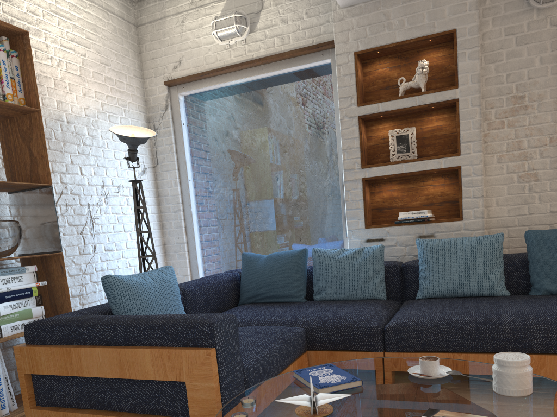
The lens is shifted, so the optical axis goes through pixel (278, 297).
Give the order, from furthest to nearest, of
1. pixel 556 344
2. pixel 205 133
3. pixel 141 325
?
pixel 205 133
pixel 556 344
pixel 141 325

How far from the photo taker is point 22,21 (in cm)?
312

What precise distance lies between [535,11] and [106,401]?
11.5 feet

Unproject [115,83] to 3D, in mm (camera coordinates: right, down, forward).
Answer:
(-1349, -1764, 3914)

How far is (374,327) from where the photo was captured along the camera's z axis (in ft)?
8.44

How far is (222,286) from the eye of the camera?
340 centimetres

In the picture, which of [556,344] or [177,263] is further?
[177,263]

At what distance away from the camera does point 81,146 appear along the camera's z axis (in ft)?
11.7

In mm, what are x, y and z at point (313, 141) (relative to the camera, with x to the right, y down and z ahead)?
(286, -1269, 3869)

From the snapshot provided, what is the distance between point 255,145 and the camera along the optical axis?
4.06 metres

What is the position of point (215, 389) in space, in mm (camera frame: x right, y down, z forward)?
(-237, 348, 1774)

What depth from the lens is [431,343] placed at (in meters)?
2.45

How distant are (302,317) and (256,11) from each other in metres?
2.60

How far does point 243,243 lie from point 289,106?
3.98ft

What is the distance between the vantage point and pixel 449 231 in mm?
3335

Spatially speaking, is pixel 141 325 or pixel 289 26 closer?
pixel 141 325

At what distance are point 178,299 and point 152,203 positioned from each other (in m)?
1.97

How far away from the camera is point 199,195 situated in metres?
4.35

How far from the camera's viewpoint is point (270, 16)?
3.73 meters

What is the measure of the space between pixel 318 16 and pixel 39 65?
2.04 m

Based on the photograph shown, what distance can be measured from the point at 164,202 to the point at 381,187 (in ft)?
6.54

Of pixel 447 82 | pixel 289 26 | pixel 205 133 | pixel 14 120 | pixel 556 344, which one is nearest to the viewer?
pixel 556 344

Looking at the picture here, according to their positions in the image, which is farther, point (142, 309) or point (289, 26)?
point (289, 26)
